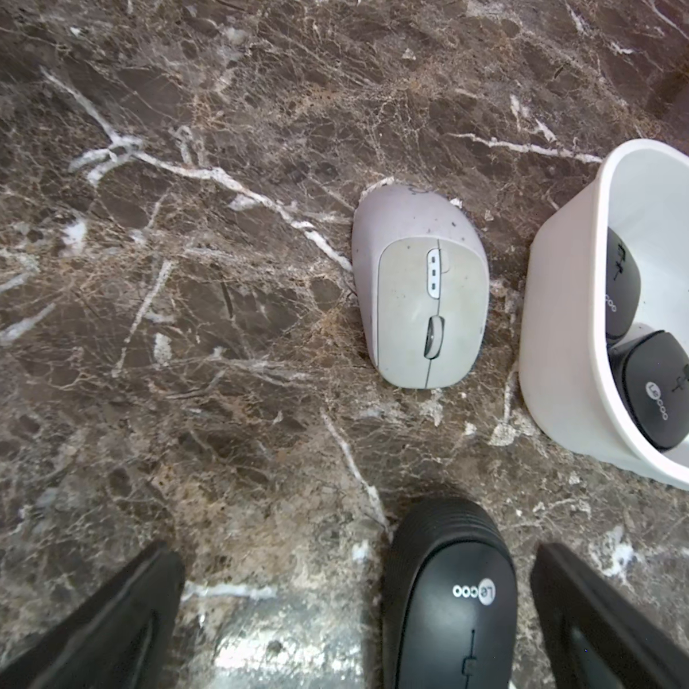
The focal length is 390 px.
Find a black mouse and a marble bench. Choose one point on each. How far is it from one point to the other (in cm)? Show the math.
Black mouse: at (450, 602), depth ≈ 15.5 cm
Marble bench: at (57, 299), depth ≈ 16.2 cm
Gap in the image plane ≈ 20.0 cm
Depth gap = 16.2 - 15.5 = 0.7 cm
Straight-line distance = √(gap in the image plane² + depth gap²) = √(20.0² + 0.7²) = 20.0 cm
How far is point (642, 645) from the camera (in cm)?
6.6
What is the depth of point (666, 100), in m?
0.34
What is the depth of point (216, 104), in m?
0.20
